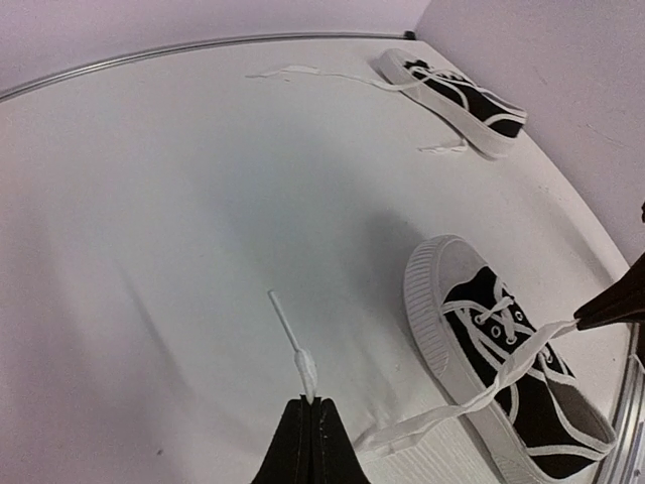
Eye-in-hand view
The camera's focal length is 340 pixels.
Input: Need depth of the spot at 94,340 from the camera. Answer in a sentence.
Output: The camera sees the spot at 94,340 at a depth of 7.1 inches.
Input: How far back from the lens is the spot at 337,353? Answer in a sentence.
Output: The spot at 337,353 sits 9.1 inches from the camera.
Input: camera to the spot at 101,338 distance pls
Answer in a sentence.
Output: The scene depth at the spot at 101,338 is 7.2 inches.
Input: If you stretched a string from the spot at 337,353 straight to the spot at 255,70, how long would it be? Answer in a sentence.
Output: The spot at 337,353 and the spot at 255,70 sit about 13.4 inches from each other.
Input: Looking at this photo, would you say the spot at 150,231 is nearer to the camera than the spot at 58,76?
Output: yes
